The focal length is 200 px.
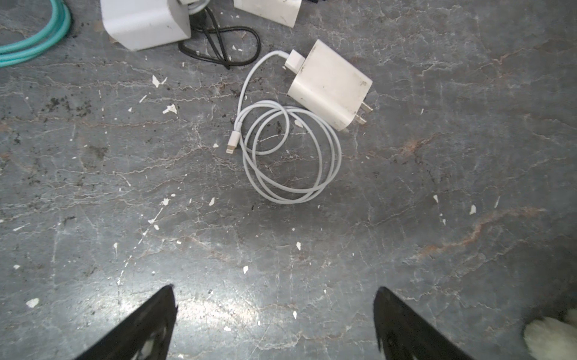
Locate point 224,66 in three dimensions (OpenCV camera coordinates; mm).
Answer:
(-43, -88, 168)

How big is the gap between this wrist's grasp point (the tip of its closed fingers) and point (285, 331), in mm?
114

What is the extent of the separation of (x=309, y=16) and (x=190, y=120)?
0.482ft

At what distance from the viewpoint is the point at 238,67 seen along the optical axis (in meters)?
0.182

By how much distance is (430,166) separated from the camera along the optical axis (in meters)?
0.210

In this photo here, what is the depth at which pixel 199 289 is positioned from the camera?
168 mm

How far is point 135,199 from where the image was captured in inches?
6.43

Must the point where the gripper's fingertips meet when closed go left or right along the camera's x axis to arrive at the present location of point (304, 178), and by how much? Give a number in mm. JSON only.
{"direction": "right", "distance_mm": 27}

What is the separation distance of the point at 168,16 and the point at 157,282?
186 millimetres

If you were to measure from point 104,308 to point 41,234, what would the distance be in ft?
0.233

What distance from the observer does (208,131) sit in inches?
6.89

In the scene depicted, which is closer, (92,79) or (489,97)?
(92,79)

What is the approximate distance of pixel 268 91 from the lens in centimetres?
18.5

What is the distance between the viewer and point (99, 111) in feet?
0.531

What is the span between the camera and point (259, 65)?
184 millimetres

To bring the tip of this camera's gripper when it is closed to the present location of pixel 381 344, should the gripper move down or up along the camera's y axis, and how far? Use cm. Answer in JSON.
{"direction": "down", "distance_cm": 1.7}

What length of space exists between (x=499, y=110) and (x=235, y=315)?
1.130 feet

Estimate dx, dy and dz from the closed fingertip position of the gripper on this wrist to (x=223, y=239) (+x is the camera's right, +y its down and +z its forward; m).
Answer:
(-0.044, -0.002, 0.079)

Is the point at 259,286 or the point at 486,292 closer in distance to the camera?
the point at 259,286

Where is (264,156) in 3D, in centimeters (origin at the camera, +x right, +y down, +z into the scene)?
(-1.0, -1.9, 18.2)

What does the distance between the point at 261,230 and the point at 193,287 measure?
70mm

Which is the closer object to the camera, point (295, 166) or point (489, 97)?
point (295, 166)

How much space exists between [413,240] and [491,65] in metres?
0.209

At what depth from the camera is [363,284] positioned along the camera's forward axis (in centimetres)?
19.2

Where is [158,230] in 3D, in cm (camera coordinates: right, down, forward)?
(-9.6, 3.9, 16.5)
